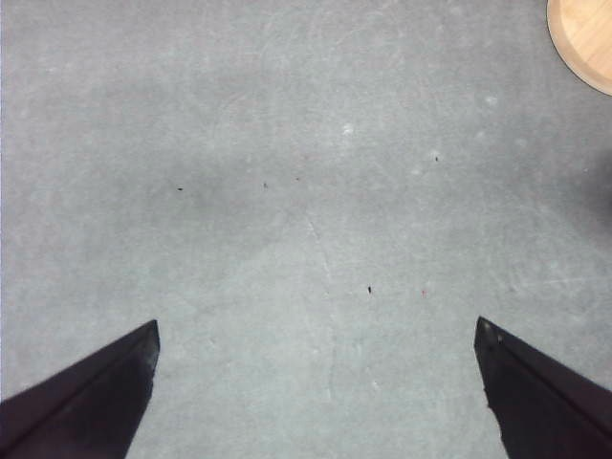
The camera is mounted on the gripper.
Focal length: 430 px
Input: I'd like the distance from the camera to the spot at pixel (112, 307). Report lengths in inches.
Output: About 14.1in.
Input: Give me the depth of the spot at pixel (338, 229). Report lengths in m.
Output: About 0.363m.
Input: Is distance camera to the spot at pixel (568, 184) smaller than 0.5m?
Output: Yes.
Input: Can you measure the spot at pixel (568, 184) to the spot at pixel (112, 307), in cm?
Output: About 39.1cm.
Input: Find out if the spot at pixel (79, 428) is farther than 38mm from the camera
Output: Yes.
